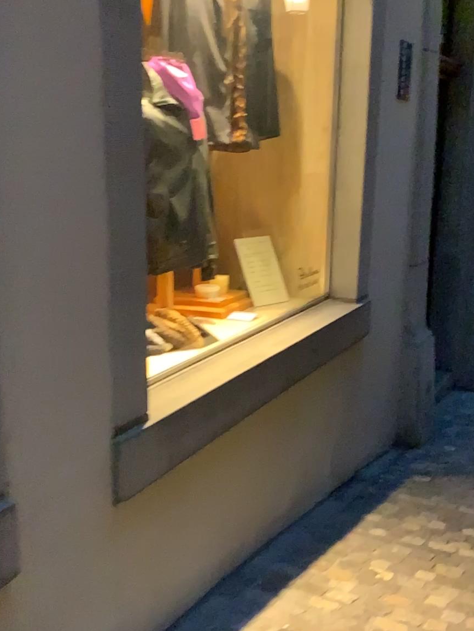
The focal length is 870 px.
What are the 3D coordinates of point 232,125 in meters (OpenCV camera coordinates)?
(-0.02, -0.80, 3.76)

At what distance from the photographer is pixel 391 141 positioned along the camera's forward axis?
14.5 ft

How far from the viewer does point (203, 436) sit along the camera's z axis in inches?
107

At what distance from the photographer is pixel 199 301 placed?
375cm

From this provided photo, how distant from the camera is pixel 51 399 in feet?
6.54

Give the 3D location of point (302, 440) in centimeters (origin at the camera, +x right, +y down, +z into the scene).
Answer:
(28, 54, 371)

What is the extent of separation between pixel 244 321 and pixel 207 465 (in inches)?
36.0

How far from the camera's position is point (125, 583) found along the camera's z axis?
94.4 inches

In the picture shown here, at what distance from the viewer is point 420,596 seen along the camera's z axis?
305 cm

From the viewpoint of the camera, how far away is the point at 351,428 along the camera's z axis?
439 cm

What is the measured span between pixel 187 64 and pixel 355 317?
54.9 inches

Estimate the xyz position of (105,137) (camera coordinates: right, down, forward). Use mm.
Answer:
(-314, -421, 2094)

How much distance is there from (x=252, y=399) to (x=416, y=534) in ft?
3.79

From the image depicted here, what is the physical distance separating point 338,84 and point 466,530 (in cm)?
209

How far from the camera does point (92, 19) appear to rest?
2014 millimetres

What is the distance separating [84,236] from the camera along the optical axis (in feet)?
6.75

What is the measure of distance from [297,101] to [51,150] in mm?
2496
